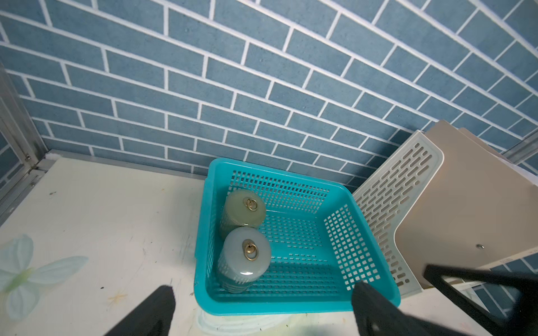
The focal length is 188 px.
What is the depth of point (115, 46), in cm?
30.1
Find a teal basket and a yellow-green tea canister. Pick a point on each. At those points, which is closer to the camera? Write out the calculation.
Teal basket: at (261, 305), depth: about 24.5 cm
Yellow-green tea canister: at (244, 209), depth: about 34.6 cm
Comparison: 24.5 < 34.6
Closer to the camera: teal basket
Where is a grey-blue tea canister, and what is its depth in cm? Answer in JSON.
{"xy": [244, 257], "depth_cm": 28.8}
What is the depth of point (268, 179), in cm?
43.0
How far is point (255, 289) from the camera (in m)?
0.35
